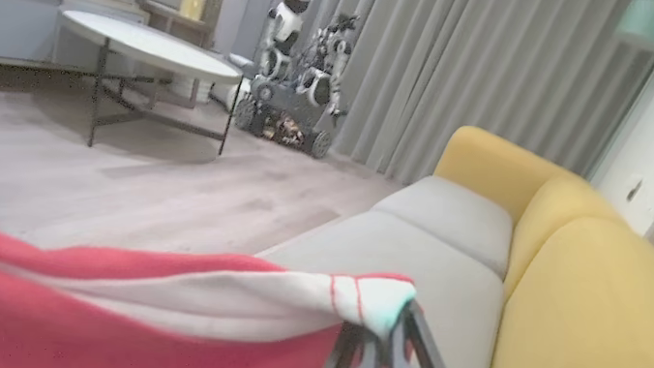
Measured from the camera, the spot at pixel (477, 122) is 361cm away.
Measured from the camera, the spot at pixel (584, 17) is 329cm away.
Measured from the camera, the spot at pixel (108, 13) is 268cm away.
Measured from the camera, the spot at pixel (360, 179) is 346cm away.
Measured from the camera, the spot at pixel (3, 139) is 194cm away.
